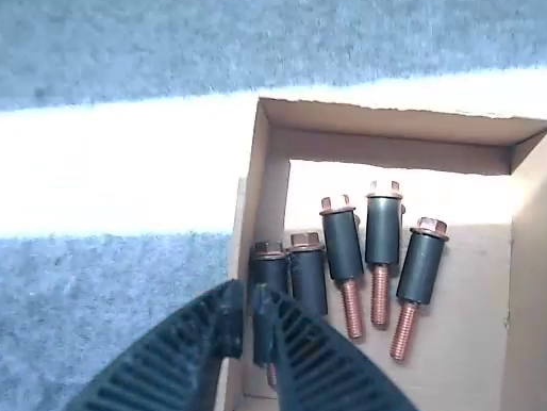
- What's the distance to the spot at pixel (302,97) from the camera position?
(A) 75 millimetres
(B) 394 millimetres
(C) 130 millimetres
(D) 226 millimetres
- (D) 226 millimetres
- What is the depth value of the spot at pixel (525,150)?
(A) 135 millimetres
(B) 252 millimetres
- (B) 252 millimetres
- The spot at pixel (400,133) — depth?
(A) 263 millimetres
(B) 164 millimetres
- (A) 263 millimetres
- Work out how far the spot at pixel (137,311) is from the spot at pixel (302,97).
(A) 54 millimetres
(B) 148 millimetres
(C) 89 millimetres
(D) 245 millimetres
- (B) 148 millimetres
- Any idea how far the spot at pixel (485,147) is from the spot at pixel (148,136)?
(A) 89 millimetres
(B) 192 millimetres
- (B) 192 millimetres
